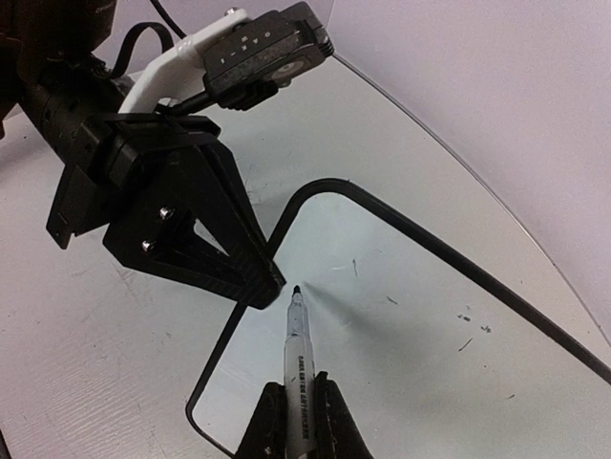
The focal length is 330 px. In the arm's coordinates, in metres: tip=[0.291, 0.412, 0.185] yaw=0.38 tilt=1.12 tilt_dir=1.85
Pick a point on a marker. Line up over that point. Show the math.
Marker: at (298, 346)
Spot straight below the gripper: (306, 395)
Error right in the picture ≈ -0.002 m
Error up in the picture ≈ 0.017 m
Picture right, in the arm's axes = (cos(yaw), sin(yaw)) = (cos(0.38), sin(0.38)) = (0.929, 0.371)
Picture up, in the arm's axes = (-sin(yaw), cos(yaw)) = (-0.371, 0.929)
Move = error right × picture right + error up × picture up = -0.002 × (0.929, 0.371) + 0.017 × (-0.371, 0.929) = (-0.008, 0.015) m
Goal = tip + move = (0.291, 0.412) + (-0.008, 0.015) = (0.283, 0.427) m
Distance to move = √((-0.008)² + 0.015²) = 0.017 m
Lined up before moving (within 0.02 m)? 0.017 < 0.02, so yes
